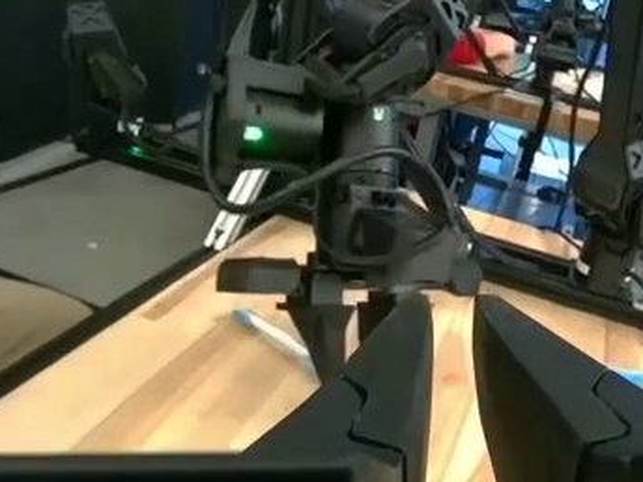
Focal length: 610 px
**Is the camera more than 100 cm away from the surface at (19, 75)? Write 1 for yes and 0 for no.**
1

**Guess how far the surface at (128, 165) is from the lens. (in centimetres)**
roughly 77.4 cm

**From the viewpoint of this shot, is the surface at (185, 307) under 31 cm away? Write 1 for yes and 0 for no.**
0

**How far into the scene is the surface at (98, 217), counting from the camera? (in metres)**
roughly 2.423 m

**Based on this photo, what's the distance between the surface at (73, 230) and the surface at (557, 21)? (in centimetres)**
roughly 176.4 cm

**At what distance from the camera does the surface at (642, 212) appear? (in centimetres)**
roughly 52.6 cm

